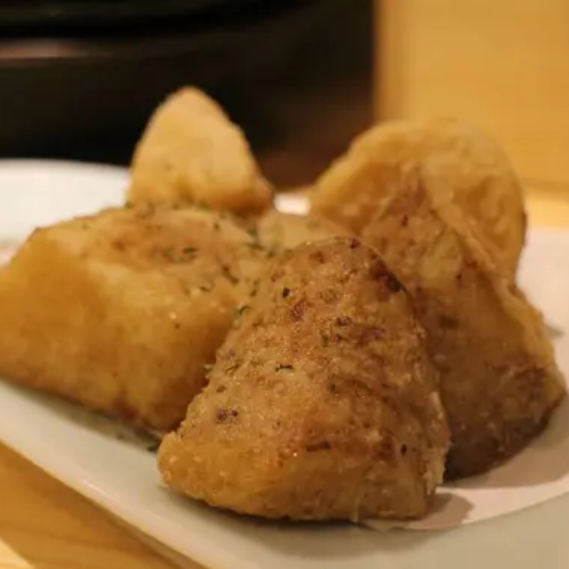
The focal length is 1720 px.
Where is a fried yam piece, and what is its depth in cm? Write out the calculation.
Position in the image: (469, 329)
Endpoints: (407, 177), (520, 449)
Span in pixels = √((520 - 407)² + (449 - 177)²) = 295 px
Actual span ≈ 5.0 cm
Distance = focal length · actual span / span in pixels = 1720 · 5.0 / 295 = 29.2 cm
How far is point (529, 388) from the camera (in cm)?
29.5
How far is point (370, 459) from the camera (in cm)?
25.6
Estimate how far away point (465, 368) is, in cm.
29.2
